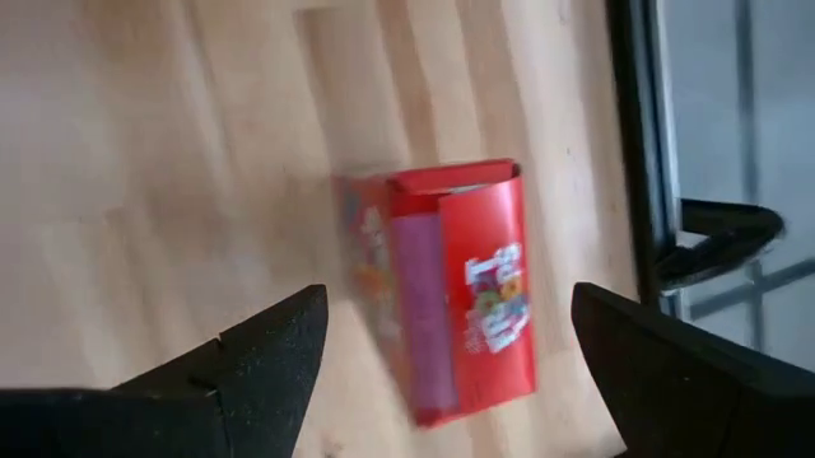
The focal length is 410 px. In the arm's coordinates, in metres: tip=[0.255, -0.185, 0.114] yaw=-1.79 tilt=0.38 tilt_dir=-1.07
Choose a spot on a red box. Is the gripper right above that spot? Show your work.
Red box: at (431, 218)
Going straight down, the gripper lands at: (441, 289)
Error right in the picture ≈ -0.004 m
Error up in the picture ≈ 0.021 m
Picture right, in the arm's axes = (cos(yaw), sin(yaw)) = (cos(-1.79), sin(-1.79)) = (-0.217, -0.976)
Picture up, in the arm's axes = (-sin(yaw), cos(yaw)) = (0.976, -0.217)
Move = error right × picture right + error up × picture up = -0.004 × (-0.217, -0.976) + 0.021 × (0.976, -0.217) = (0.021, -0.001) m
New position = tip + move = (0.255, -0.185) + (0.021, -0.001) = (0.276, -0.186) m
Length of the move = √(0.021² + (-0.001)²) = 0.021 m
Lined up (within 0.02 m)? 0.021 ≥ 0.02, so no
